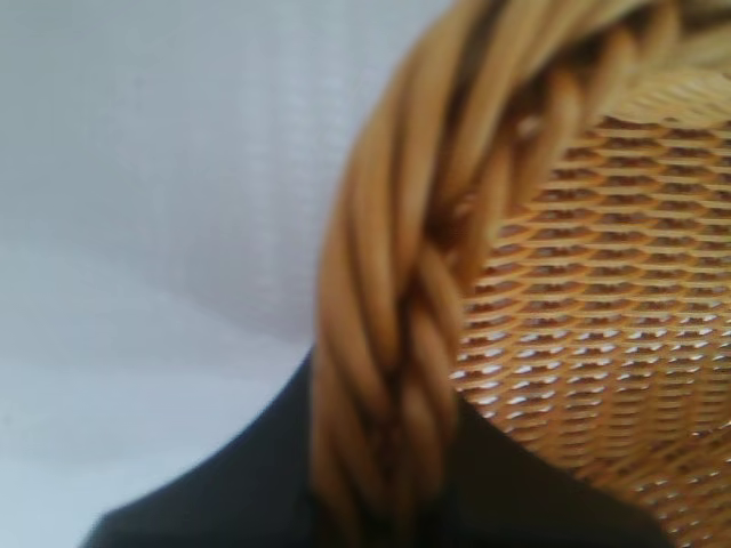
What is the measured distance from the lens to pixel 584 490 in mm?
65

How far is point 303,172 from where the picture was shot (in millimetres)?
183

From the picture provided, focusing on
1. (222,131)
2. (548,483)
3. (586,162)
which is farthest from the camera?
(222,131)

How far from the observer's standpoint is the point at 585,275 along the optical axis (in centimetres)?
16.2

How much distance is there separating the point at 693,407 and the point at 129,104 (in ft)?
0.62

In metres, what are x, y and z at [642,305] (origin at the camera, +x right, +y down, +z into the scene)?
(0.077, 0.013, 0.169)

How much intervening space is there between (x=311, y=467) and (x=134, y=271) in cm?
12.6

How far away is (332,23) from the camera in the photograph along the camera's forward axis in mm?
172

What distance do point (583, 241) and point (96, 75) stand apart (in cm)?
13.7

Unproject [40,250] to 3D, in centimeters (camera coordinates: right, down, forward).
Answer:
(-9.4, -0.2, 16.9)

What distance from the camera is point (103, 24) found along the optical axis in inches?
6.13

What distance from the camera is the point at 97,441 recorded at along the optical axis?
19.2cm

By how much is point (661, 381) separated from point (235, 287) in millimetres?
134

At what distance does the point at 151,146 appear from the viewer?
0.552 feet

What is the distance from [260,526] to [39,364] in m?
0.15

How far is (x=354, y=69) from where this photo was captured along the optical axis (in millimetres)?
178

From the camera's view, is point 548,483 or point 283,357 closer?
point 548,483

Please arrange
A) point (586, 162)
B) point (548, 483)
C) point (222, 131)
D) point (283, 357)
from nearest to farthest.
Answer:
point (548, 483)
point (586, 162)
point (222, 131)
point (283, 357)

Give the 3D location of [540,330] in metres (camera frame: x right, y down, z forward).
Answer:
(0.047, 0.020, 0.165)

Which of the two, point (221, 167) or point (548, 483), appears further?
point (221, 167)

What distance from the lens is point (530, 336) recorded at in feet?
0.54

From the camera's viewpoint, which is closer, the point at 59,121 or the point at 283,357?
the point at 59,121
